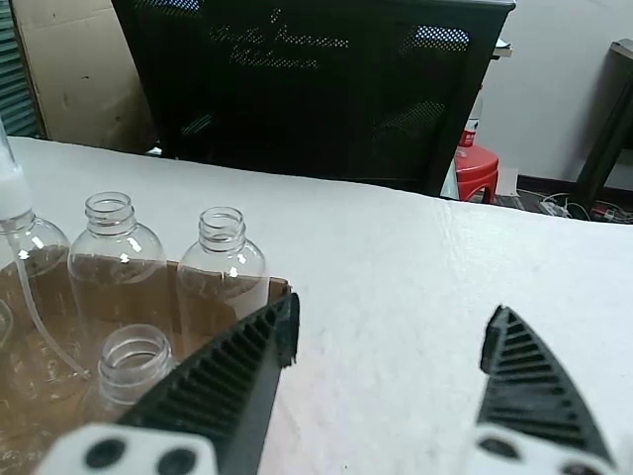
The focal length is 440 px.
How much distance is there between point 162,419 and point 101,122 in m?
1.373

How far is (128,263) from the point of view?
193 mm

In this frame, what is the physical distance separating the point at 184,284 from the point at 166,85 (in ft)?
1.544

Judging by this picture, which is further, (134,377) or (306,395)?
(306,395)

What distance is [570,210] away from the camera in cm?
197.3

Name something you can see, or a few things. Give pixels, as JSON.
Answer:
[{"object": "black mesh chair", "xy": [316, 89]}]

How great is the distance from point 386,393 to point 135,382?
16.8 cm

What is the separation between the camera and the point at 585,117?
1.947 metres

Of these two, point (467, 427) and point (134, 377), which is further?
point (467, 427)

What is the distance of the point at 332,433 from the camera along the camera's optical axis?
236 millimetres

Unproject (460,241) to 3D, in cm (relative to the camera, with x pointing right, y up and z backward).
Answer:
(11.9, -0.4, -39.6)

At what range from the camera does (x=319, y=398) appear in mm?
253

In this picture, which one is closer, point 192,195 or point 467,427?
point 467,427

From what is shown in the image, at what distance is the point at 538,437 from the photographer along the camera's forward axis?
0.255ft

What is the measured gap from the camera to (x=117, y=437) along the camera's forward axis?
0.074 m

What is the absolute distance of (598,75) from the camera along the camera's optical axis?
184.8 centimetres

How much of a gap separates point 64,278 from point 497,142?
210.1 centimetres

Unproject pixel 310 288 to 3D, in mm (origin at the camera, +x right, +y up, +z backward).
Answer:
(-12, -37, -328)
